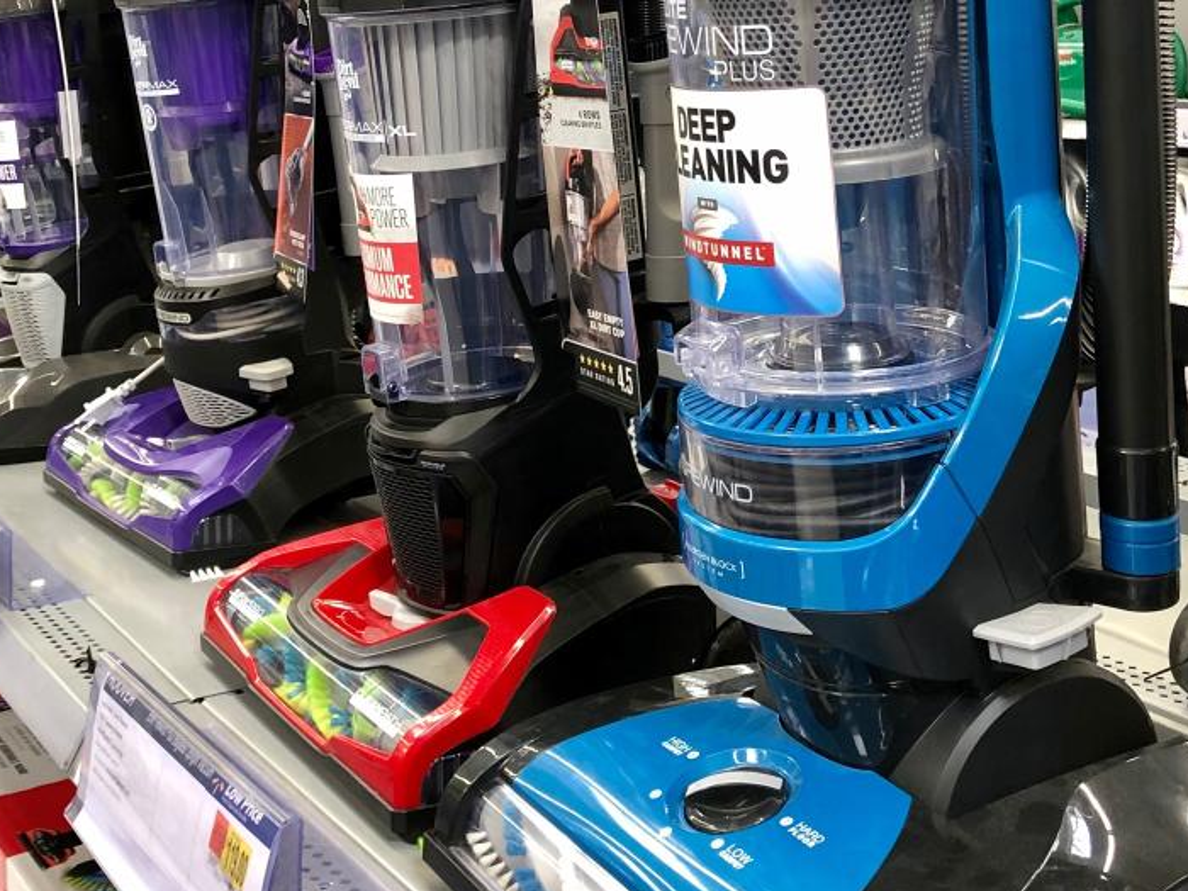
the purple plastic housing at (163,465) depth from viewpoint:
2.7 m
distance between the purple plastic housing at (163,465) and the product hang tag at (759,201):
1.1 m
Distance (the spot at pixel (309,744), the spot at pixel (1036,493)):
0.7 m
the spot at pixel (508,447)–the red plastic housing at (374,628) distance:
0.2 m
the spot at pixel (1036,493) camera range:
1.8 m
the spot at pixel (717,109) observed depth:
1.8 m
camera-to-red plastic housing at (374,628) distance:
2.2 m
the product hang tag at (759,201) z-depth:
1.8 m
